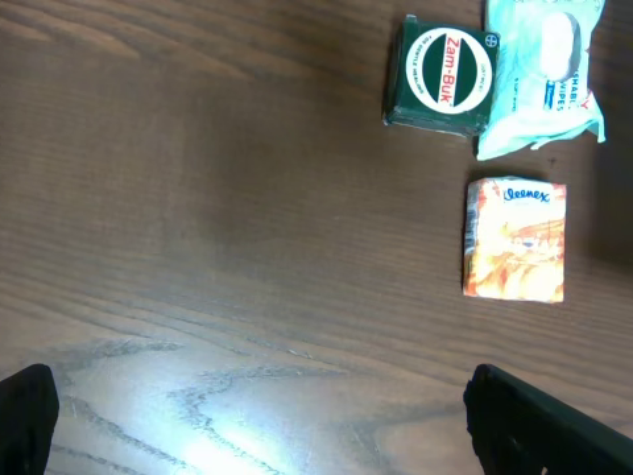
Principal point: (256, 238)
Operator: State the position of the teal packet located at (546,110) relative to the fingertips of the gripper as x, y, z values in meters, with the camera axes being x right, y down, z forward.
Robot: 0.177, -0.112, 0.164
